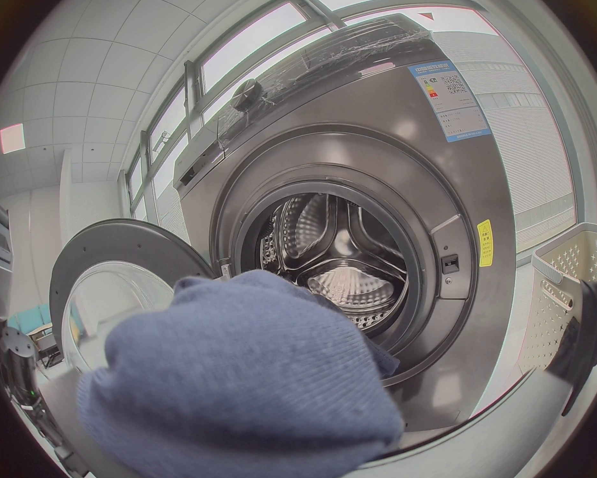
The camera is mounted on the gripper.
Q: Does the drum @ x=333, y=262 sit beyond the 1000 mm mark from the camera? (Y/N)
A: N
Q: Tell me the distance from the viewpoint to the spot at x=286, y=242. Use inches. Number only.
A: 24.2
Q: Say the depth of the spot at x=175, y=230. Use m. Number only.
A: 1.797
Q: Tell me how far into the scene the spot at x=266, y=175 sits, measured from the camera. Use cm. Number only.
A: 24.6
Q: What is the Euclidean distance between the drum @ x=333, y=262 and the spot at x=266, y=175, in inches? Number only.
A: 14.4
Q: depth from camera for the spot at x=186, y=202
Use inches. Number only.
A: 13.8
